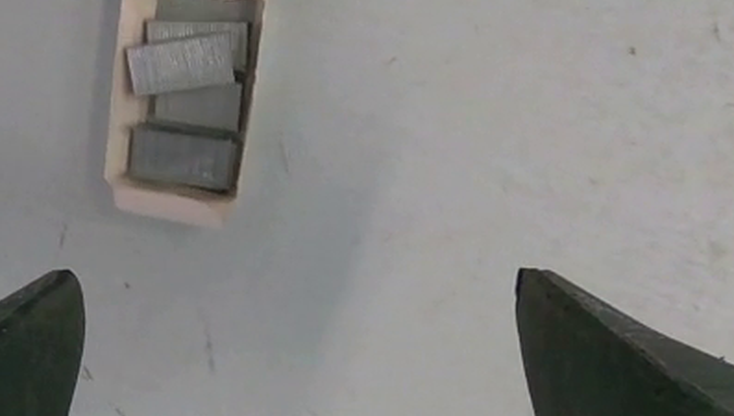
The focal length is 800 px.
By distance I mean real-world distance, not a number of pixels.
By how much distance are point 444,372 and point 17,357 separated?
0.13 m

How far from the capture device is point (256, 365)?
0.22 meters

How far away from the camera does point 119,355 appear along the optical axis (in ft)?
0.74

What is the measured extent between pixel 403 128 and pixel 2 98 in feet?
0.36

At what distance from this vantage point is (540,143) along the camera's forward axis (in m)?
0.21

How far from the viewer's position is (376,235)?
0.699ft

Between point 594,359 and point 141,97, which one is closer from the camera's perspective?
point 594,359

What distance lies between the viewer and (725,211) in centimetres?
20.6

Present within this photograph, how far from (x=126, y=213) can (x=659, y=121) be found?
0.14m

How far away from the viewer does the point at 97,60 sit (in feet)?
0.68

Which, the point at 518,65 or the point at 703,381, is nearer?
the point at 703,381

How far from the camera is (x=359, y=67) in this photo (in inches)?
8.04

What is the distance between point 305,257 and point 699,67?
11.0 cm

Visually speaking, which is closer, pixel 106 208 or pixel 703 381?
pixel 703 381

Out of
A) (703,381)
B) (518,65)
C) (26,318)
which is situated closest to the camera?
(703,381)

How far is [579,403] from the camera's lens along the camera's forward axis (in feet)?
0.39

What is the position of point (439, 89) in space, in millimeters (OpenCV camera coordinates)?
(18, -30, 204)

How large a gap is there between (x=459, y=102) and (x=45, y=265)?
0.407 feet

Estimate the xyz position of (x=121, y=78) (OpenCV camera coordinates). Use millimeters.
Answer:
(-65, -34, 203)

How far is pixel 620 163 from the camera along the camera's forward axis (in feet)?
0.67

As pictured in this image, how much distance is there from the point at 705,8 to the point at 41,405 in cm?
17.2

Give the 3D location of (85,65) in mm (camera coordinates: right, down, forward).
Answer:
(-76, -38, 208)

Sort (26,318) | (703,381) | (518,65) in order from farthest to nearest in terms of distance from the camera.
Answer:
(518,65) → (26,318) → (703,381)
